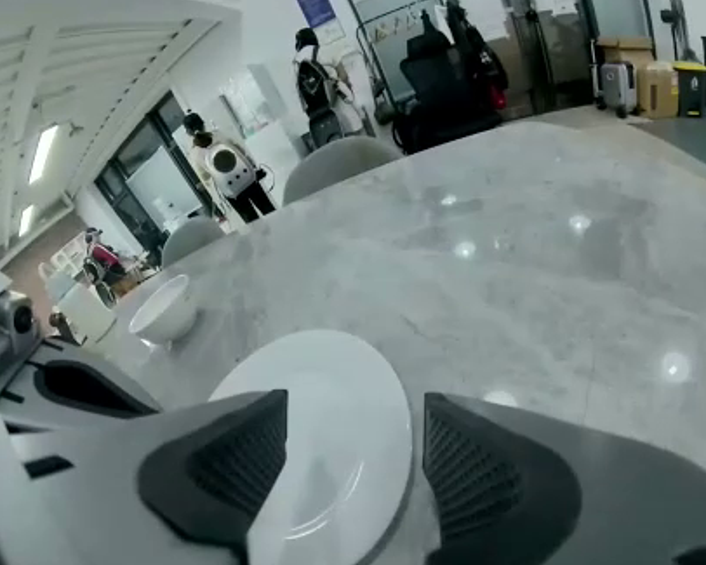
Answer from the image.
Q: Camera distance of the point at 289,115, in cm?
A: It's roughly 256.9 cm from the lens.
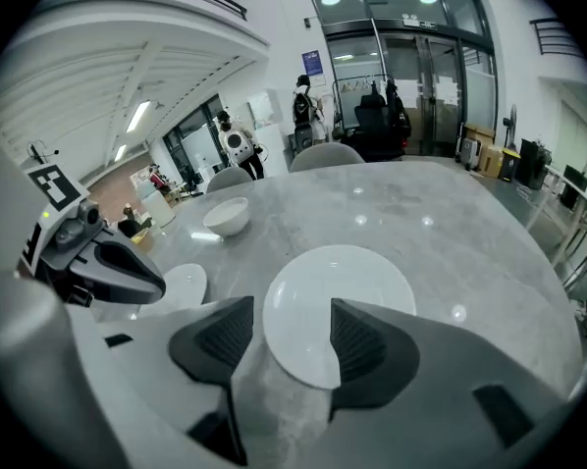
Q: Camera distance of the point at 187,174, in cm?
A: It's roughly 407.2 cm from the lens.
